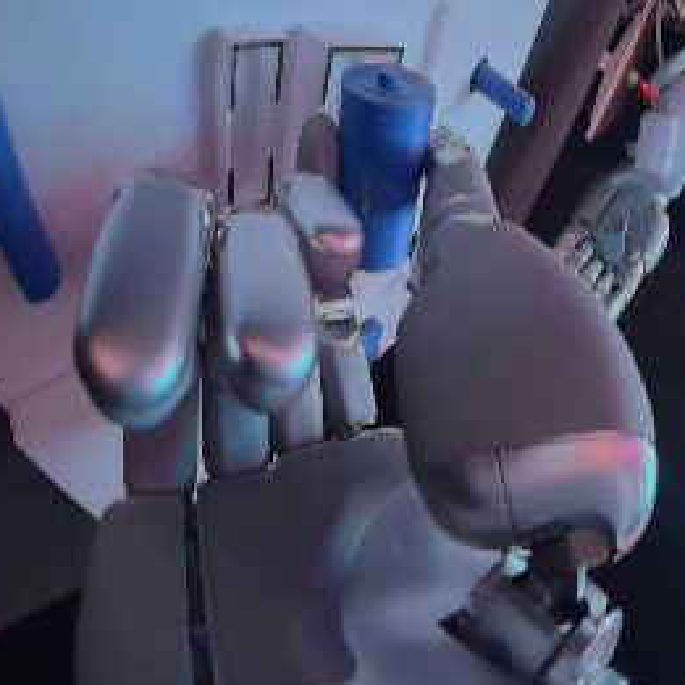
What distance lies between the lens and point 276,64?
0.333 feet

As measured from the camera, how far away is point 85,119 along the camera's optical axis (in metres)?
0.081

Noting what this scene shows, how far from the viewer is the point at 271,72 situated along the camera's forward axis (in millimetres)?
103

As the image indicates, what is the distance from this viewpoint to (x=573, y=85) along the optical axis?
37.7cm

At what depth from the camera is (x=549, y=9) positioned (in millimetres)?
209

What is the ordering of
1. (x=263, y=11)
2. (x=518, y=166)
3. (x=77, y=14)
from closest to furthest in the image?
1. (x=77, y=14)
2. (x=263, y=11)
3. (x=518, y=166)

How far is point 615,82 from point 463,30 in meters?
1.636

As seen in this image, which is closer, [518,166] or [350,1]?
[350,1]

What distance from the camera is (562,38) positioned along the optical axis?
262mm

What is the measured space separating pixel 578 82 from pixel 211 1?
1.804 ft

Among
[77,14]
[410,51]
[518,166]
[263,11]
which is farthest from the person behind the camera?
[518,166]

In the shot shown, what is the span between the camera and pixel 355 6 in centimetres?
11.1

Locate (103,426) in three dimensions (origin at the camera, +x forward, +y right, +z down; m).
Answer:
(0.163, -0.122, 0.041)

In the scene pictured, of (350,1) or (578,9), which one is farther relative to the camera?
(578,9)

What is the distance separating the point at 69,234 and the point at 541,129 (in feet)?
1.646

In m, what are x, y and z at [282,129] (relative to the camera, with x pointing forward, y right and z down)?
(0.120, -0.024, -0.062)

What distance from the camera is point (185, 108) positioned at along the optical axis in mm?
100

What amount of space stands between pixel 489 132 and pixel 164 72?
0.874 feet

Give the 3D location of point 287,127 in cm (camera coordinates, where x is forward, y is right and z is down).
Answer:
(12.0, -2.2, -6.3)

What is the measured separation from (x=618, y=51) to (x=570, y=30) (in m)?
1.329

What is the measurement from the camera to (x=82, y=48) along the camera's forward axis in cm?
6.8

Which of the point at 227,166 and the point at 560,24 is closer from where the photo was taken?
the point at 227,166

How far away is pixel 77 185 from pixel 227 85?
5.8cm
